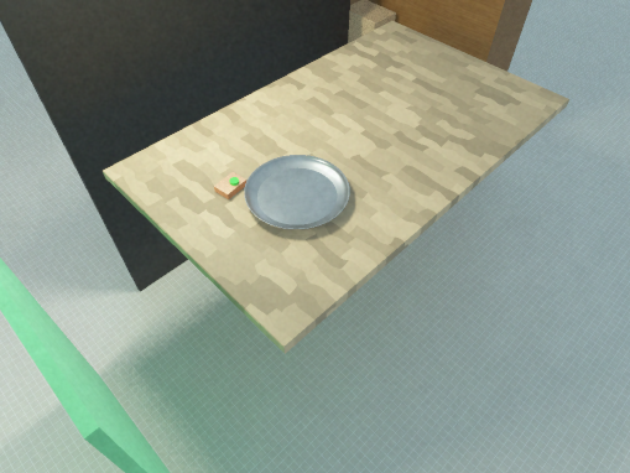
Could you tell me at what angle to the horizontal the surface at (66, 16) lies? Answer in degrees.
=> 90
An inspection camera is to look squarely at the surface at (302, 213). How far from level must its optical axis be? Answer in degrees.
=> 90
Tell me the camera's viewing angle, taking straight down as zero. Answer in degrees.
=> 40
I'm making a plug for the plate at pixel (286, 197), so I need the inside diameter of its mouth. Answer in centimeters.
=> 25.7
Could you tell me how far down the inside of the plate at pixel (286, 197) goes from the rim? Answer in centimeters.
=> 2.0
